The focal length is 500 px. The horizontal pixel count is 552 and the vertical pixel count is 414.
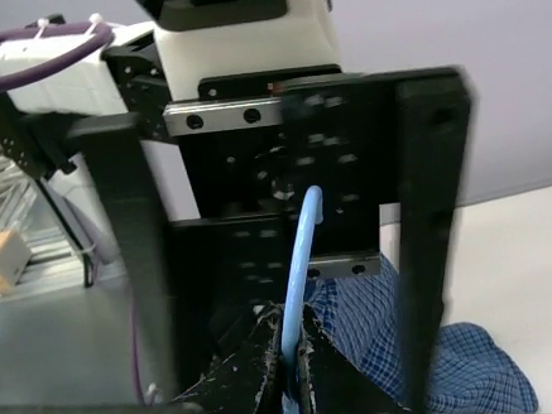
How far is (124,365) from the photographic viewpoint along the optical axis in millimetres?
682

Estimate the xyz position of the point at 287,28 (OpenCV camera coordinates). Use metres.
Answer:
(0.004, -0.057, 0.164)

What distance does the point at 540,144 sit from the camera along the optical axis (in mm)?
806

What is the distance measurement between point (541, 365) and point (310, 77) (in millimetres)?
516

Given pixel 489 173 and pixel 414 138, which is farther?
pixel 489 173

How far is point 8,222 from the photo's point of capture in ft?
3.53

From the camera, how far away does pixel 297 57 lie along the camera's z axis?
169 millimetres

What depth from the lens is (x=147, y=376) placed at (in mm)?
658

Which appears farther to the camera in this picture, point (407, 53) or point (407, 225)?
point (407, 53)

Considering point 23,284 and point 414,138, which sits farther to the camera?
point 23,284

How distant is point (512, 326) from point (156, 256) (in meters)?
0.55

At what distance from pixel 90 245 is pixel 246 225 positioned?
72.4 centimetres

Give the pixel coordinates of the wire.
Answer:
(300, 270)

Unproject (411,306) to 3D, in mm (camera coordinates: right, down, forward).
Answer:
(44, 32, 156)

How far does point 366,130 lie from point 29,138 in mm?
389

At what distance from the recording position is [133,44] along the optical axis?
12.28 inches

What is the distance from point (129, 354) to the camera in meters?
0.70

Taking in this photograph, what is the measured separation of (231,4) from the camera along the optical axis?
15.6cm
